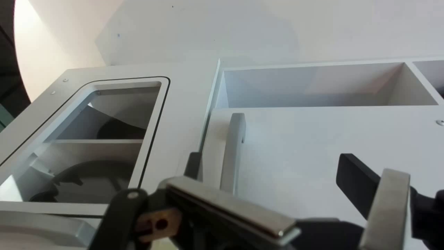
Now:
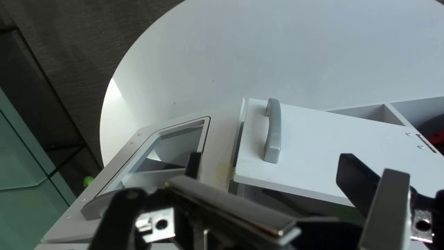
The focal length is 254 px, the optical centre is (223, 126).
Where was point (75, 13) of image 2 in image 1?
out of view
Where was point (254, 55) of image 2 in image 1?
out of view
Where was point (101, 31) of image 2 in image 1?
out of view
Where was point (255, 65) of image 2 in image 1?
out of view
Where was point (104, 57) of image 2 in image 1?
out of view
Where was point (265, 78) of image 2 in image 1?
[247, 9]
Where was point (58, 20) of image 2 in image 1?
out of view
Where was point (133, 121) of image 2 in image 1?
[64, 55]
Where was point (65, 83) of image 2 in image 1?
out of view
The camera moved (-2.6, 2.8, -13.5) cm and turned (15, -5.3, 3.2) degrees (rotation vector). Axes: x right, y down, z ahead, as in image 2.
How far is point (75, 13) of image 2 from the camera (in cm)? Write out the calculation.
Match in image 1: out of view, so can't triangulate
Estimated depth ≈ 130.1 cm
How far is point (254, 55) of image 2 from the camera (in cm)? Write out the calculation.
Match in image 1: out of view, so can't triangulate
Estimated depth ≈ 51.7 cm
